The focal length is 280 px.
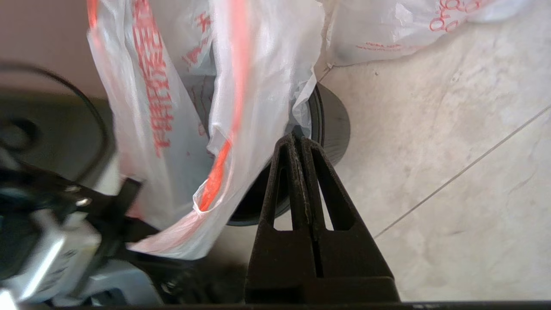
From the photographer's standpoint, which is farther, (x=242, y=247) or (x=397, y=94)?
(x=242, y=247)

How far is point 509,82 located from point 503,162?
0.129m

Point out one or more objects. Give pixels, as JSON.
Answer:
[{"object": "bag", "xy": [181, 108]}, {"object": "bin", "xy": [331, 125]}]

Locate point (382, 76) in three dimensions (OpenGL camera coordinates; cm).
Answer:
(19.9, 15.1, -52.4)

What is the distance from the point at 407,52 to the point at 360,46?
7.8 centimetres

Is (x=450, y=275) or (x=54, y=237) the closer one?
(x=54, y=237)

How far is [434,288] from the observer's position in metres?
0.512

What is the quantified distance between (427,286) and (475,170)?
232mm

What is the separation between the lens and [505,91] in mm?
441

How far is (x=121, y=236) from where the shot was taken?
0.291m

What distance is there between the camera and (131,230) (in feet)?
0.993

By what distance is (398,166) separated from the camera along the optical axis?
1.718 ft

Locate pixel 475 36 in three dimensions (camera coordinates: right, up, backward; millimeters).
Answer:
(327, 196, -451)

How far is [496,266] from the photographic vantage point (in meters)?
0.464

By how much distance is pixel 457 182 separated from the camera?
0.481 meters

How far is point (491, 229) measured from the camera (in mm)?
463

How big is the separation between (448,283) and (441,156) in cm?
23.3

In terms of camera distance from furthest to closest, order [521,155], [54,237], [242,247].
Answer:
1. [242,247]
2. [521,155]
3. [54,237]
